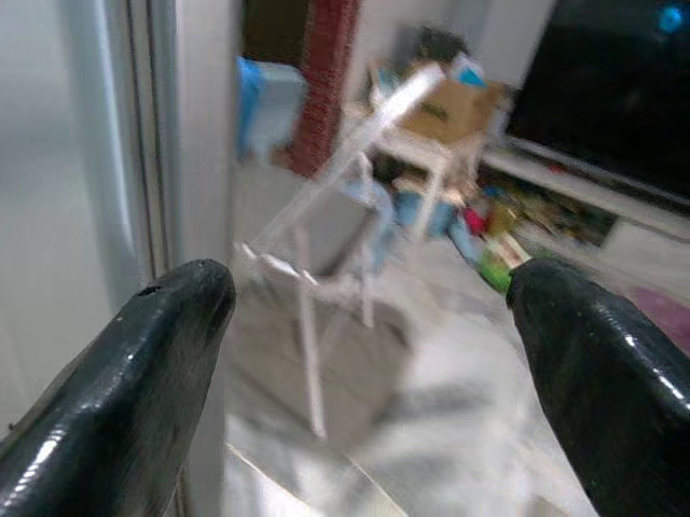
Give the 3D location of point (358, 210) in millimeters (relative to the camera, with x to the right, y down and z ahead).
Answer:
(31, -103, 1016)

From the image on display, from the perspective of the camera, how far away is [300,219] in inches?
29.40

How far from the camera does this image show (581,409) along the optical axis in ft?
0.25

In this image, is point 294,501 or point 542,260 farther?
point 294,501

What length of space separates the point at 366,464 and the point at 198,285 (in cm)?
96.0

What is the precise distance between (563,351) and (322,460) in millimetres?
946

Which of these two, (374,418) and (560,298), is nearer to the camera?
(560,298)

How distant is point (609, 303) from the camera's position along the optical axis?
0.07 m

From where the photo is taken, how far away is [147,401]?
6.3cm

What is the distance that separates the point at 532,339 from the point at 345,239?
0.80 m

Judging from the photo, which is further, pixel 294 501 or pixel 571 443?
pixel 294 501

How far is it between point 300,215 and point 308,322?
211mm

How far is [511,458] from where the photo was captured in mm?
1004

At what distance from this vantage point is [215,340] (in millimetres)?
95

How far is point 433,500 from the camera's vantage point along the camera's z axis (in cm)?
90.0

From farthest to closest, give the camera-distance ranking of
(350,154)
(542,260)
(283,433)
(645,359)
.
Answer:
(283,433) → (350,154) → (542,260) → (645,359)

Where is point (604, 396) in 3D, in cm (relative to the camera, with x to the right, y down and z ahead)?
(4.1, 2.2, 6.9)

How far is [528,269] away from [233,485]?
91.9 centimetres

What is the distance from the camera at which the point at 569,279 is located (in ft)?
0.27

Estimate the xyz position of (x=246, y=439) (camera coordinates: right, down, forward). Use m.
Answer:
(-0.209, 0.392, 0.930)

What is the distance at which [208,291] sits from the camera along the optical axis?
87 millimetres

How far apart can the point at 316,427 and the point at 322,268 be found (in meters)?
0.38

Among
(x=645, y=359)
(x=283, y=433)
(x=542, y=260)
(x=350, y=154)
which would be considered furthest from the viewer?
(x=283, y=433)
